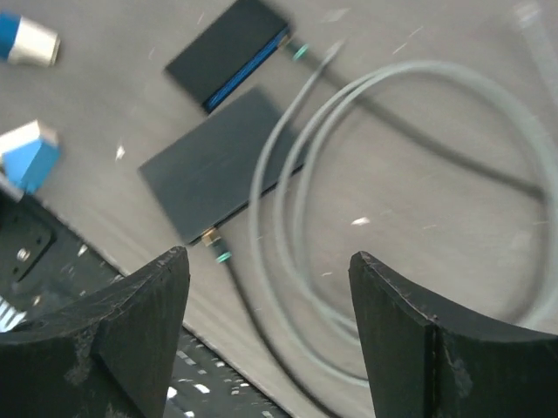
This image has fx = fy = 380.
Q1. I want to know how far the surface at column 334, row 188 is from the surface at column 159, row 387. Measure in inches.
A1. 12.1

Q2. which of the surface at column 377, row 88 and the surface at column 138, row 369 does the camera see from farther away
A2. surface at column 377, row 88

Q3. Distance of the surface at column 377, row 88 relative to the surface at column 218, row 41? Measure in inches.
A3. 7.1

Q4. So how far is the surface at column 138, row 369 from the surface at column 425, row 169? Measure in inches.
A4. 14.0

Q5. From where this photo was taken, how far away is the surface at column 425, row 169? Measure in inches.
A5. 15.2

